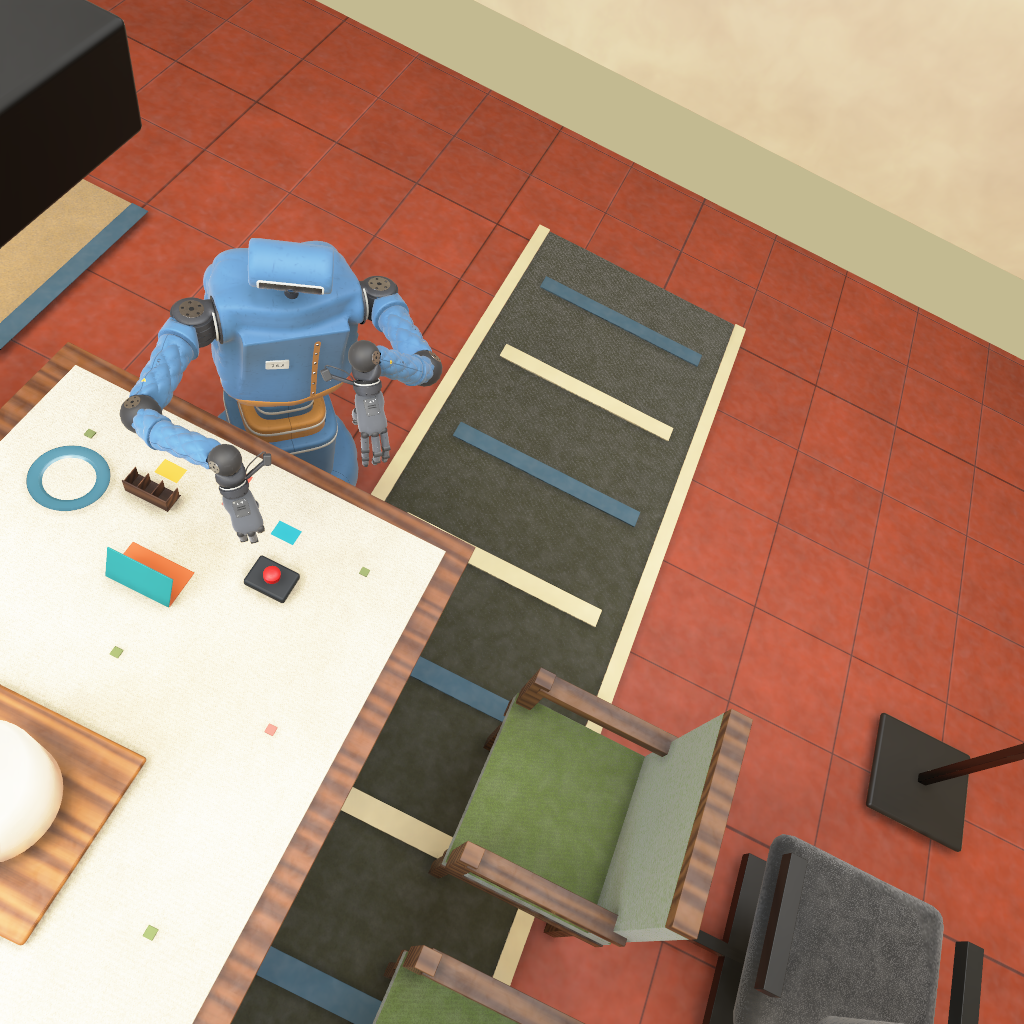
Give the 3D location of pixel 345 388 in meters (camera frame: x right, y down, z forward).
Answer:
(-0.698, -0.518, 3.440)

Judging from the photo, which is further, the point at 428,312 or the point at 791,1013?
the point at 428,312

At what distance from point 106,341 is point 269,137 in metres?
1.440

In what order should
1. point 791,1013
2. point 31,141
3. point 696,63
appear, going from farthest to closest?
point 696,63 > point 791,1013 > point 31,141

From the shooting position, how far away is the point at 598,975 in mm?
2627

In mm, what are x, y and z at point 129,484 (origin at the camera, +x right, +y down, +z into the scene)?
(-1002, -72, 2150)

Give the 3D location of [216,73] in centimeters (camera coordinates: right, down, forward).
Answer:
(-149.0, -221.1, 413.7)

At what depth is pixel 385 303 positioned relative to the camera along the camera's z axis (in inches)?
88.21

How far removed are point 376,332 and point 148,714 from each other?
6.935 feet

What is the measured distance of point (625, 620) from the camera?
126.35 inches

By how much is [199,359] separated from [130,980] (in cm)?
232.9

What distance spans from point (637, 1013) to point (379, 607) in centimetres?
158.2

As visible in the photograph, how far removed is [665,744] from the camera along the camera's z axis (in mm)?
2302

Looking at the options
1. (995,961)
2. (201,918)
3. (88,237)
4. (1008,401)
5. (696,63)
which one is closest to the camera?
(201,918)

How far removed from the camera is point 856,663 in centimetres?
341.6

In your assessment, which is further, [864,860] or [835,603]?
[835,603]

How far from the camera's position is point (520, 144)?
445.1cm

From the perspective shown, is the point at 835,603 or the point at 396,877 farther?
the point at 835,603

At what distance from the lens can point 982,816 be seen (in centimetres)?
322.6

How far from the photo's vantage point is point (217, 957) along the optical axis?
1.759 m

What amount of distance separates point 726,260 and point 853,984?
11.271 feet

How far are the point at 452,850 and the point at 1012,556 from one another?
10.301ft

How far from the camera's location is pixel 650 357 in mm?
3912
